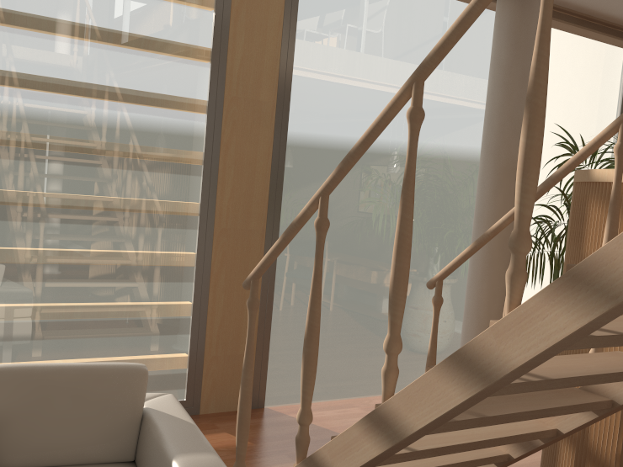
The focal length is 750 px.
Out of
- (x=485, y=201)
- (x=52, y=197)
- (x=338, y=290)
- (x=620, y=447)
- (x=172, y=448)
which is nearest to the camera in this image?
(x=172, y=448)

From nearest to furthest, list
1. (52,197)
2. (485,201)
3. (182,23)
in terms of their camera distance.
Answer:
(485,201) → (52,197) → (182,23)

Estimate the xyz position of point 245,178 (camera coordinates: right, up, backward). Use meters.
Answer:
(-0.41, 0.34, -4.63)

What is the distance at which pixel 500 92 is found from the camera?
337 cm

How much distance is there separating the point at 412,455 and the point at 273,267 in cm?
258

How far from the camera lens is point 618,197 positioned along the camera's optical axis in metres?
2.56

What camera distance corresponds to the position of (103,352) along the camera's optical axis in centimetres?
426

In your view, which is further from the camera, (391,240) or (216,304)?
(391,240)

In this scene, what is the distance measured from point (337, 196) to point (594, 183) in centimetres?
228

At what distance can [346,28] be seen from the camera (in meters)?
4.93

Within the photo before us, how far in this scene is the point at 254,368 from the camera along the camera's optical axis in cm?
480

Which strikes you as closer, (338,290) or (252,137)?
(252,137)

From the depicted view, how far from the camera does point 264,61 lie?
4618 millimetres

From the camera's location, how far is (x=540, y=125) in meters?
1.69

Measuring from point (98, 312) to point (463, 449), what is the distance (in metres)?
2.47

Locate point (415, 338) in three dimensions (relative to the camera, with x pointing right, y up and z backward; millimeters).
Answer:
(775, -785, -5536)

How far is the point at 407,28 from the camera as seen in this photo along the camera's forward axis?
519cm

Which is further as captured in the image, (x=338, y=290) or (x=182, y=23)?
(x=338, y=290)

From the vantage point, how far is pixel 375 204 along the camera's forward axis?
5207 mm

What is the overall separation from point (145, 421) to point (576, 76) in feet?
16.0

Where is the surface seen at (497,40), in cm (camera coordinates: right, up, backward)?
(84, 87, -339)

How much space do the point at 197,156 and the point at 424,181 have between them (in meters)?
1.79

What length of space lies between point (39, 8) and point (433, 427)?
10.1 feet
